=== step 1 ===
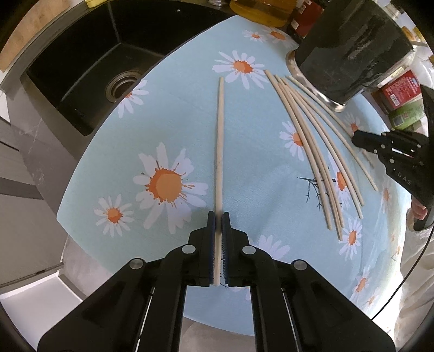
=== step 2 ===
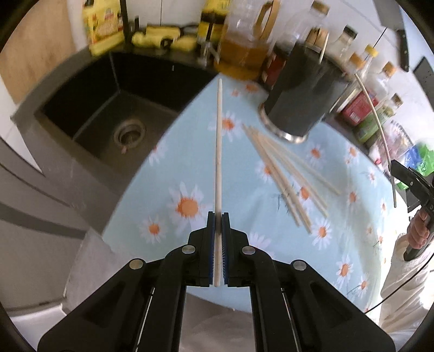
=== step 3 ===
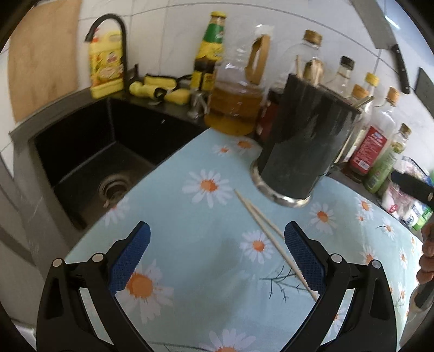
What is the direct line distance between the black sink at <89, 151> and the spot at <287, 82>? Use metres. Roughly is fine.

0.60 m

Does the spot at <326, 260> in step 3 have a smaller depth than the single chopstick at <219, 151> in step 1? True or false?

true

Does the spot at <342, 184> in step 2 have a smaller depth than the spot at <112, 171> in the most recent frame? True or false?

true

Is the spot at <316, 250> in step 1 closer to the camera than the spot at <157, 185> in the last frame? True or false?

true

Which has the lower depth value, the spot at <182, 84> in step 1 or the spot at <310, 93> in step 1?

the spot at <182, 84> in step 1

